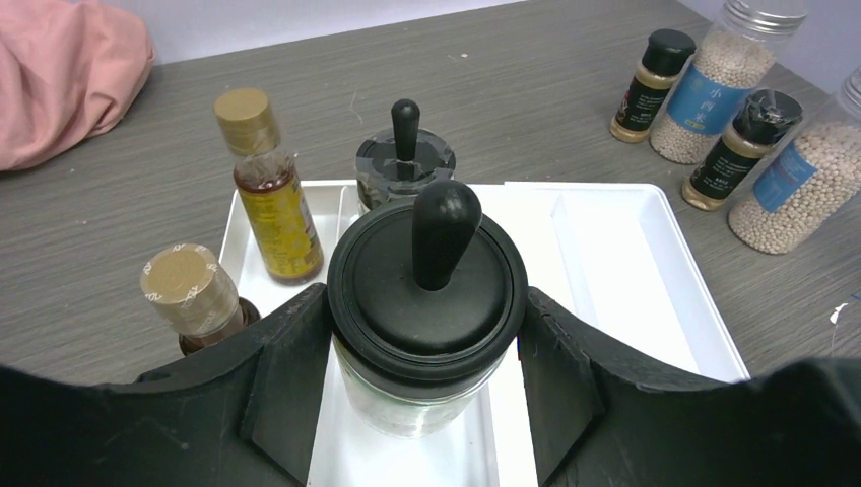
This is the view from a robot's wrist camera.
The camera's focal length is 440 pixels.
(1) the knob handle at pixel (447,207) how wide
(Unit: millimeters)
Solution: 15 mm
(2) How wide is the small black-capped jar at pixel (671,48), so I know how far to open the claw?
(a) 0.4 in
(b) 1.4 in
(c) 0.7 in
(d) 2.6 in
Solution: b
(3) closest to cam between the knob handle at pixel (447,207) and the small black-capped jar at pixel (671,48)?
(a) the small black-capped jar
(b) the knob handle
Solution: b
